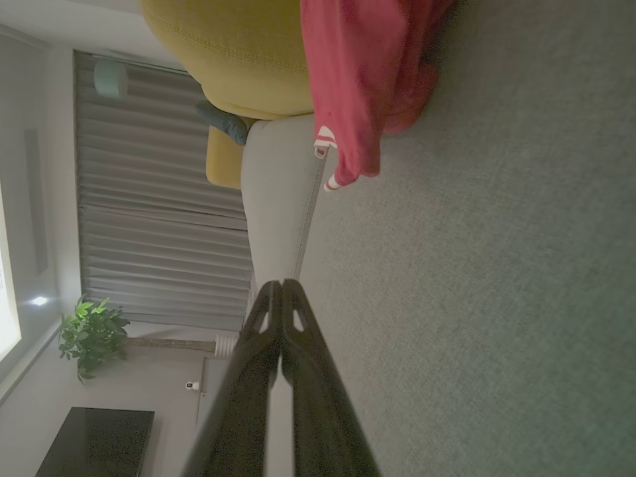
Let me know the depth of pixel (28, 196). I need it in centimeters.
295.1 cm
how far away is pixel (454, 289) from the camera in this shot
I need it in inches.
6.7 in
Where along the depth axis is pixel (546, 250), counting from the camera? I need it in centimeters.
13.3 cm
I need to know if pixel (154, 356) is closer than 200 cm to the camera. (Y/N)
N
